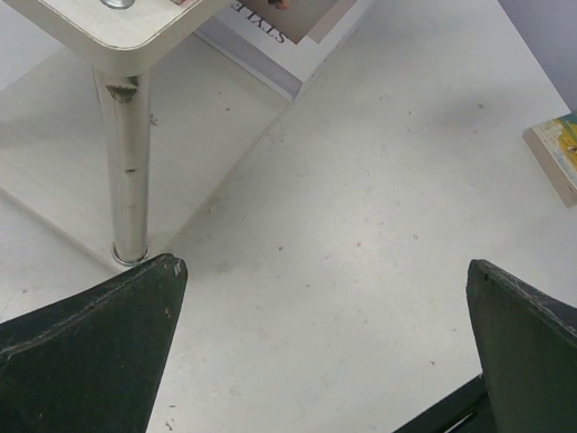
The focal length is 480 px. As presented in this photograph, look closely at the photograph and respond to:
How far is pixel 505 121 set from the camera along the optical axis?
70.6cm

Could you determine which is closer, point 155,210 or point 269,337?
point 155,210

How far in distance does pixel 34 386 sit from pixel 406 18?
2.504ft

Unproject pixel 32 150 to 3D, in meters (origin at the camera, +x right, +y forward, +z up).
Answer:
(-0.219, 0.439, 0.057)

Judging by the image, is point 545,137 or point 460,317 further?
point 545,137

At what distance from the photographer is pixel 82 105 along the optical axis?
46.6 centimetres

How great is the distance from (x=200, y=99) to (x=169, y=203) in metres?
0.119

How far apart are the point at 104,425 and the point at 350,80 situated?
1.984 ft

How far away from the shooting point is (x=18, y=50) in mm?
540

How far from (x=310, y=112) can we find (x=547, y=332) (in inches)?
21.69

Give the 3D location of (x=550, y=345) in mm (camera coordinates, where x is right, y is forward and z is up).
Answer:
(49, 85, -24)

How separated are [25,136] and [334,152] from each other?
32.6 cm

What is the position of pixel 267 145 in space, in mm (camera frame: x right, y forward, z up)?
(-24, 578, 84)

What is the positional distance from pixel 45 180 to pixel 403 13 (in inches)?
22.24

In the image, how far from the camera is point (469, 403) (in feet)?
1.715

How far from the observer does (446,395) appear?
1.702 ft

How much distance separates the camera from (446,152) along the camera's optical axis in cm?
65.0

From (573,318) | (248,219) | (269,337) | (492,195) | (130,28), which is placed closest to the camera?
(573,318)

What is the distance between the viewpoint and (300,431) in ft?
1.537

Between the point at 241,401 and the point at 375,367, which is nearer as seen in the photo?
the point at 241,401

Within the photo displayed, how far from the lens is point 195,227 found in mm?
519

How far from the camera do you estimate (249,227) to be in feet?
1.753

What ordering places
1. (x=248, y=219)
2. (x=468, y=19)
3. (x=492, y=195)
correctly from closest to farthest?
(x=248, y=219) < (x=492, y=195) < (x=468, y=19)
